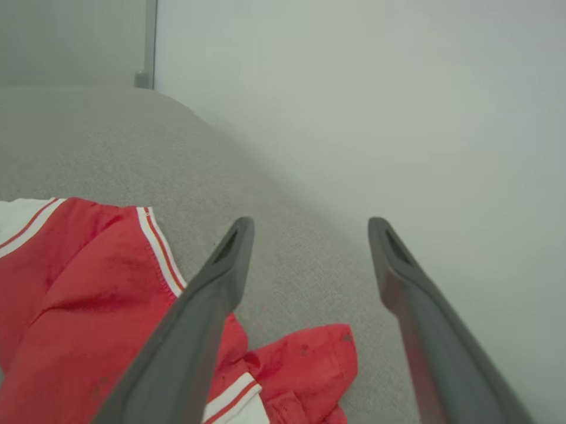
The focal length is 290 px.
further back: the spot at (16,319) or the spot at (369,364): spot at (369,364)
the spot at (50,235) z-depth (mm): 257
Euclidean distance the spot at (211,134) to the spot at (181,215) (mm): 210
